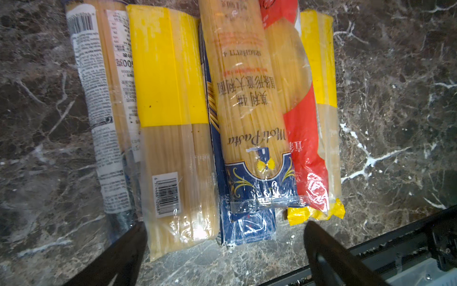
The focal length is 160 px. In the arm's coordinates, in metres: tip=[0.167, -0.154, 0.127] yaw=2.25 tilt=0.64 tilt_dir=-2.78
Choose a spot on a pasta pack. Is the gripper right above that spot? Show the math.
Pasta pack: at (256, 148)
Spot straight below the gripper: (205, 200)
Offset right in the picture ~ 0.048 m
Offset up in the picture ~ 0.050 m
Picture right, in the arm's axes = (cos(yaw), sin(yaw)) = (cos(2.25), sin(2.25)) = (-0.628, 0.778)
Picture up, in the arm's axes = (-sin(yaw), cos(yaw)) = (-0.778, -0.628)
Move = offset right * picture right + offset up * picture up = 0.048 * (-0.628, 0.778) + 0.050 * (-0.778, -0.628) = (-0.069, 0.006) m
Goal = tip + move = (0.167, -0.154) + (-0.069, 0.006) = (0.098, -0.148) m
Distance to move = sqrt((-0.069)**2 + 0.006**2) = 0.069 m
Lined up (within 0.02 m)? 0.069 >= 0.02, so no
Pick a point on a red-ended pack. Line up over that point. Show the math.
Red-ended pack: at (280, 11)
Spot straight below the gripper: (205, 200)
Offset right in the picture ~ 0.087 m
Offset up in the picture ~ 0.208 m
Picture right, in the arm's axes = (cos(yaw), sin(yaw)) = (cos(2.25), sin(2.25)) = (-0.628, 0.778)
Picture up, in the arm's axes = (-sin(yaw), cos(yaw)) = (-0.778, -0.628)
Move = offset right * picture right + offset up * picture up = 0.087 * (-0.628, 0.778) + 0.208 * (-0.778, -0.628) = (-0.216, -0.063) m
Goal = tip + move = (0.167, -0.154) + (-0.216, -0.063) = (-0.049, -0.217) m
Distance to move = sqrt((-0.216)**2 + (-0.063)**2) = 0.225 m
Lined up before the move (within 0.02 m)? 0.225 >= 0.02, so no
